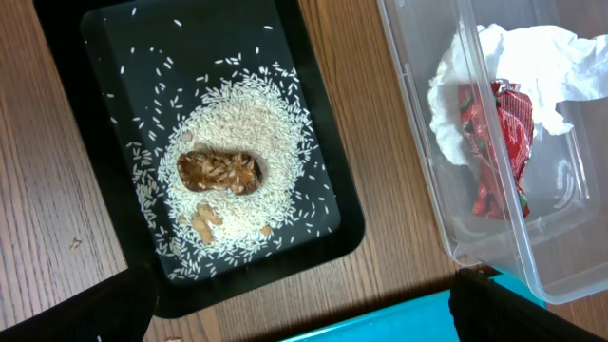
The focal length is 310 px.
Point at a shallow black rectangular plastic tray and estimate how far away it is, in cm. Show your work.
Position in the image: (184, 297)
Edge pixels: (91, 164), (321, 81)
Size in pixels = sqrt((321 - 91)**2 + (164 - 81)**2) = 245 px
True size ~ 19.0 cm
Depth = focal length * true size / size in pixels = 310 * 19.0 / 245 = 24.0 cm
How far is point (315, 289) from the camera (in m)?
0.30
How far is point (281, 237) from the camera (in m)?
0.29
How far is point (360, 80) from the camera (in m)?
0.30
